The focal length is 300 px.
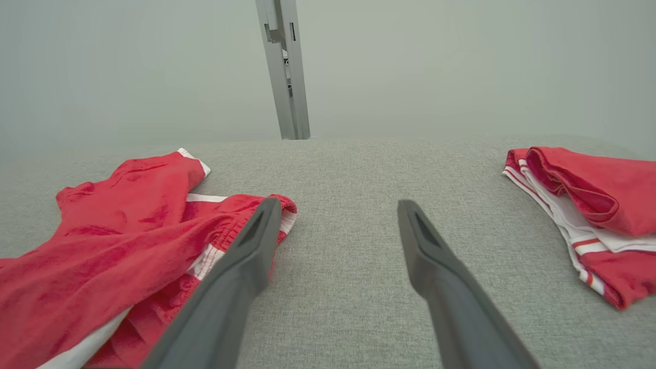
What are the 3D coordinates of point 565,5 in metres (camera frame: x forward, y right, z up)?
(0.571, 0.480, 0.360)

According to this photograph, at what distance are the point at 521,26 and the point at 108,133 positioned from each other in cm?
103.2

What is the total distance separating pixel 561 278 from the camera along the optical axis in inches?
8.26

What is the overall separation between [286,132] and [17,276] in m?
0.61

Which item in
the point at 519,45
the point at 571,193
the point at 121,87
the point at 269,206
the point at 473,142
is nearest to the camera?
the point at 269,206

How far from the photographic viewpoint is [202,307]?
0.215ft

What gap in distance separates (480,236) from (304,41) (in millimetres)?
562

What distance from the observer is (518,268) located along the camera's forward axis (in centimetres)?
21.9

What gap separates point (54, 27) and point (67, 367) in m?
0.81

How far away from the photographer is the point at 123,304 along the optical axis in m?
0.16

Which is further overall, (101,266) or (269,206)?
(101,266)

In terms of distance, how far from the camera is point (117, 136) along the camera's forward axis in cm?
79.3

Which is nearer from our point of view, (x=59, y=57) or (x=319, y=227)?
(x=319, y=227)

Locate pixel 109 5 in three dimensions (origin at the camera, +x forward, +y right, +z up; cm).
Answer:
(61.6, -47.1, 38.7)

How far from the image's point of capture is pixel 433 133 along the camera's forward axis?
2.409 ft

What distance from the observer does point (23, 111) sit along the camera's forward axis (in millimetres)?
762

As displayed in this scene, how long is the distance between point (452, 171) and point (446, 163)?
0.061ft

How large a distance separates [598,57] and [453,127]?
33.0 centimetres

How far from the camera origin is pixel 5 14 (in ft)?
2.03

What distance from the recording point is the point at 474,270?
0.722 feet

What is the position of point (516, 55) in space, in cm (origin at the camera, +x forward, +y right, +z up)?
(62.7, 40.8, 27.9)

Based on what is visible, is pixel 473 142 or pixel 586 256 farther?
pixel 473 142

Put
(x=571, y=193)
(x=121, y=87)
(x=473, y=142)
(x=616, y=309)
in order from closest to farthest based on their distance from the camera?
1. (x=616, y=309)
2. (x=571, y=193)
3. (x=473, y=142)
4. (x=121, y=87)
